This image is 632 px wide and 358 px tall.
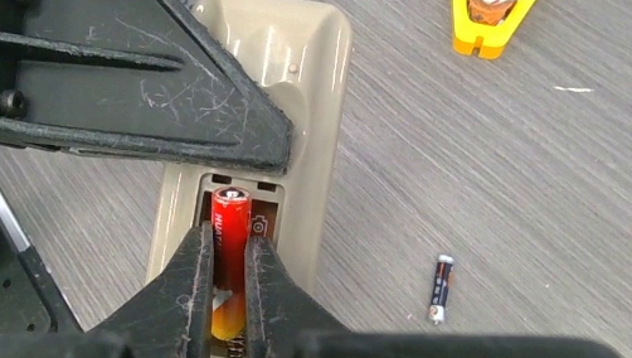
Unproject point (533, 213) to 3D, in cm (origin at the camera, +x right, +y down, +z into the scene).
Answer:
(13.9, 2.3, 37.4)

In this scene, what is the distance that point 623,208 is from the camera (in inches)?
14.70

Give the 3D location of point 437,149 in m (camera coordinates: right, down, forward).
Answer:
(0.083, -0.021, 0.398)

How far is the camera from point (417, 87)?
42.0 centimetres

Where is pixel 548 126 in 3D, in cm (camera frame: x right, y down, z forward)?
(15.9, -3.6, 40.1)

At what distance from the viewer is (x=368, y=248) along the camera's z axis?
36.9 cm

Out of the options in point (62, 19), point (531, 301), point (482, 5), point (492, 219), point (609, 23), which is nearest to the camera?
point (62, 19)

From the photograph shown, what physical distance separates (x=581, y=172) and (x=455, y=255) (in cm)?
10.3

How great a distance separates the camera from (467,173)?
0.389 m

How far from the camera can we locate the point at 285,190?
150mm

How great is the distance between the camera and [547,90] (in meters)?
0.414

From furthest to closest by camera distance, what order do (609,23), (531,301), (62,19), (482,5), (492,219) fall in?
(609,23) > (482,5) > (492,219) > (531,301) > (62,19)

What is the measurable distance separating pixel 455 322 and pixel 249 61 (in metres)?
0.252

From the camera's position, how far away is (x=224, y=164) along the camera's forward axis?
0.143 meters

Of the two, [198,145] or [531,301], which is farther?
[531,301]

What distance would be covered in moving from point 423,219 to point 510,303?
0.072 metres

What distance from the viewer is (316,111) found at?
15.5 centimetres

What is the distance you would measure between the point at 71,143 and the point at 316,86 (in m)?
0.068

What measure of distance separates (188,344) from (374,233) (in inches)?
12.02

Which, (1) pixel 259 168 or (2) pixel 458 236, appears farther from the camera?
(2) pixel 458 236

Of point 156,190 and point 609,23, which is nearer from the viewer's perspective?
point 156,190

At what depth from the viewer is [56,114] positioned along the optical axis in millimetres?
137

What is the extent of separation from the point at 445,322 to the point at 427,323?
0.010 meters
